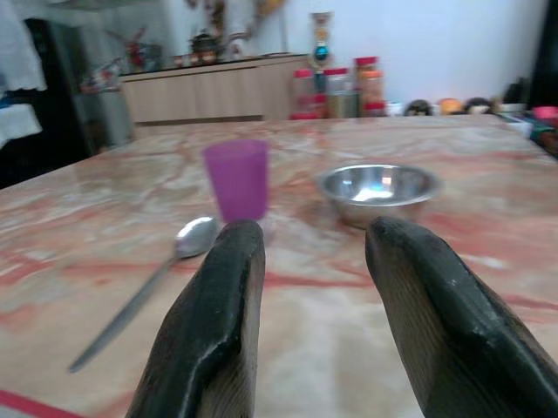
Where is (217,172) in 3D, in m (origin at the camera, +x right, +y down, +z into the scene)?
(-0.065, -0.033, 0.376)

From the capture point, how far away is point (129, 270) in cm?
33.5

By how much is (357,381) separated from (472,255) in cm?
17.3

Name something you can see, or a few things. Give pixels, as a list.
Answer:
- cup (237,178)

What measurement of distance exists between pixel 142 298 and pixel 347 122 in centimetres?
73.9

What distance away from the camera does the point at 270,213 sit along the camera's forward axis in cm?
42.6

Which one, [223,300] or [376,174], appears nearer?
[223,300]

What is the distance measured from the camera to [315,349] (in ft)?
0.735

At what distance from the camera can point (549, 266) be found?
0.922 feet

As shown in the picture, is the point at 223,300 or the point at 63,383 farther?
the point at 63,383

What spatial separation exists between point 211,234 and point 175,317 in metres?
0.301

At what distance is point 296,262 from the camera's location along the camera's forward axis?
1.049 ft

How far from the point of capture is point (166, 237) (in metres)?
0.395

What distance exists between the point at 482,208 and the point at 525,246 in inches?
3.25

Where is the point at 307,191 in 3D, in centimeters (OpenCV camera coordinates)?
(4.0, -1.8, 48.1)

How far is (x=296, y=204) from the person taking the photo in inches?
17.45

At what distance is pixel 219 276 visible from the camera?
68mm
